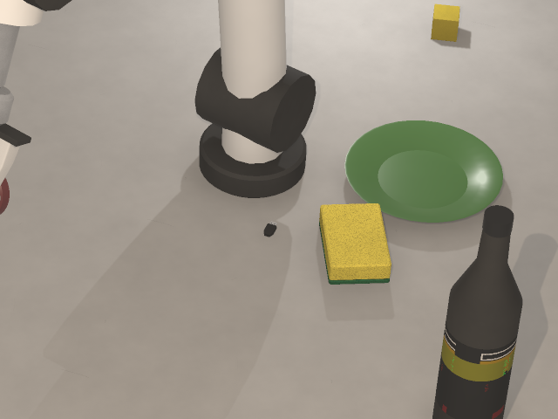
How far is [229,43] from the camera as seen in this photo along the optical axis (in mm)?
2442

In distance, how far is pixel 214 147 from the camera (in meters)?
2.583

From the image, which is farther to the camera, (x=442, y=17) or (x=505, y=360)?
(x=442, y=17)

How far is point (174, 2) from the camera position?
286.7cm

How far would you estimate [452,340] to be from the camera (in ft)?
7.185

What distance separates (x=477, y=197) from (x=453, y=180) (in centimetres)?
4.9

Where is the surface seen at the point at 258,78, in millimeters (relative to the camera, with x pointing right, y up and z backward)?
(-24, 153, -2470)

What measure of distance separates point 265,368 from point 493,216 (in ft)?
1.236

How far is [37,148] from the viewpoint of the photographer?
2618 mm

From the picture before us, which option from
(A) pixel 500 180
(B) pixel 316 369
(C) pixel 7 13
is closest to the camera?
(C) pixel 7 13

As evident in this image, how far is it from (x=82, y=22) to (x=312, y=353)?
26.84 inches

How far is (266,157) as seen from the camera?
2561 millimetres

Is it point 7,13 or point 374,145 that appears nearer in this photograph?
point 7,13

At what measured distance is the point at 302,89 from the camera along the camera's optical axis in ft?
8.261

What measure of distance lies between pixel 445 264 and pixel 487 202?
0.109 metres

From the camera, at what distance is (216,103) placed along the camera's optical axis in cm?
251.6

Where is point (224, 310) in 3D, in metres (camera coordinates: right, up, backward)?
(-0.062, -0.115, -2.417)
